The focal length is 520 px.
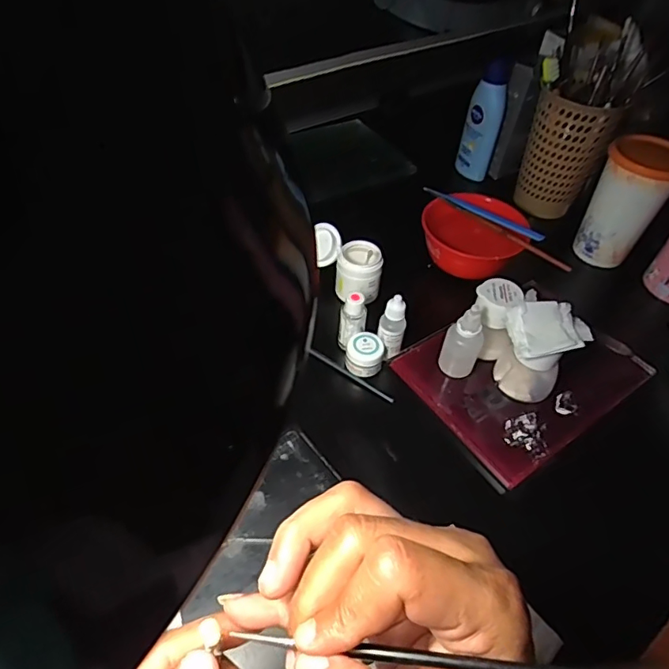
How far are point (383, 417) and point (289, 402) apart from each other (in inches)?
3.15

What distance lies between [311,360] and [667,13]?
92.7 centimetres

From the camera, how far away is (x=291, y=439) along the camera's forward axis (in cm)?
40.3

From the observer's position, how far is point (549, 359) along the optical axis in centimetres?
40.5

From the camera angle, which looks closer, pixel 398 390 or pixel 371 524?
pixel 371 524

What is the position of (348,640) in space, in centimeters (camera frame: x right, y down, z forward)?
(0.5, 10.0, 16.8)

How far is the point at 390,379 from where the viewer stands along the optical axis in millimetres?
461

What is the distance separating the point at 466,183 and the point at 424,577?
629mm

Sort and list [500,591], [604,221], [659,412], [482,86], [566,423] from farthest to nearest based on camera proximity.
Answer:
[482,86] → [604,221] → [659,412] → [566,423] → [500,591]

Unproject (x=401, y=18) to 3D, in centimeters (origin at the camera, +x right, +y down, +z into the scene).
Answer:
(6.9, -32.8, 53.5)

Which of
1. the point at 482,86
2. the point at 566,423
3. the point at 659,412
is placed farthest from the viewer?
the point at 482,86

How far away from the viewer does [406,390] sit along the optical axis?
0.451 meters

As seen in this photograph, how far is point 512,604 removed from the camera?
0.172 m

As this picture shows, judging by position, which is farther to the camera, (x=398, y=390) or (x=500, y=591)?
(x=398, y=390)

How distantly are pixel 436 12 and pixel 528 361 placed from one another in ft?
1.211

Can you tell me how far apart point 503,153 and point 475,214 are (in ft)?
0.570

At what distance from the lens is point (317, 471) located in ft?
1.267

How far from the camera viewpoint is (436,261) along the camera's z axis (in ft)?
1.773

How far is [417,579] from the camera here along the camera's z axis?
16.3 cm

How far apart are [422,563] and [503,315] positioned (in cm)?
29.2

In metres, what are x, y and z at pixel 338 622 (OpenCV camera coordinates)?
(0.001, 0.095, 0.171)

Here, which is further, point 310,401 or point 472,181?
point 472,181

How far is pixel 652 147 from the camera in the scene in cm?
50.0
